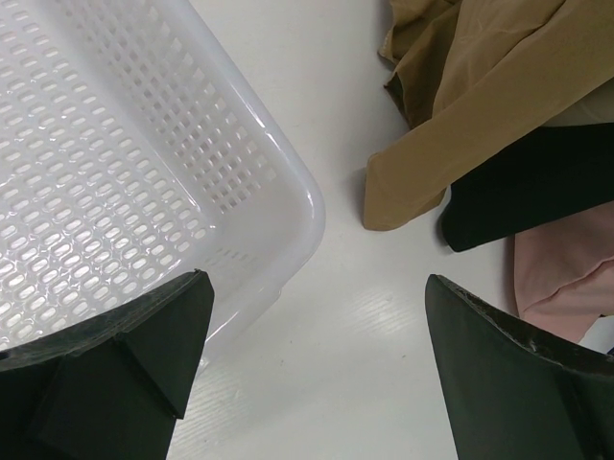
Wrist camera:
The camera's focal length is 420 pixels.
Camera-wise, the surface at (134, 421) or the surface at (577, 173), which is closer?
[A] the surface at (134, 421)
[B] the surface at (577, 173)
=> [A] the surface at (134, 421)
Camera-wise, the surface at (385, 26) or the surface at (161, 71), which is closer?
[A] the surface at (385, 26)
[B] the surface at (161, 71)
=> [B] the surface at (161, 71)
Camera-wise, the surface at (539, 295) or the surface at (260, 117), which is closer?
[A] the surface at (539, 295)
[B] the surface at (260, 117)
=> [B] the surface at (260, 117)
